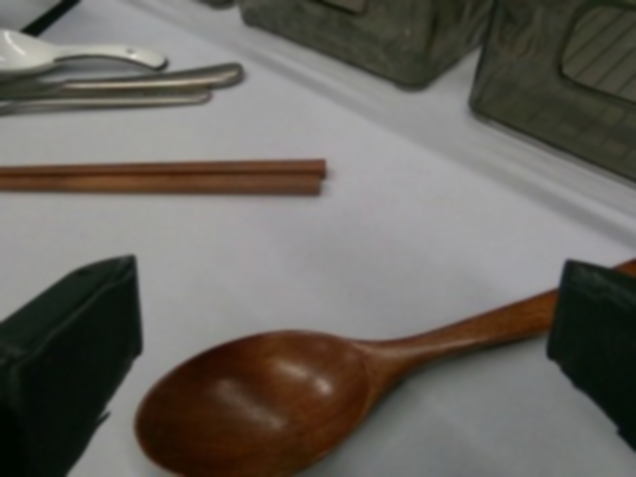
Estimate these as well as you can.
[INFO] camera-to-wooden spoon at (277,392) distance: 12.1 cm
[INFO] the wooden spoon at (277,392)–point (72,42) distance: 30.1 cm
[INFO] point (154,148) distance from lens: 21.3 cm
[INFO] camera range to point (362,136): 20.6 cm
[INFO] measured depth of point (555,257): 15.6 cm
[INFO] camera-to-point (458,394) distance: 12.8 cm
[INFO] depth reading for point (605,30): 24.7 cm
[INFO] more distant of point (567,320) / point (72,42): point (72,42)
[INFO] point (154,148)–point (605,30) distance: 25.4 cm
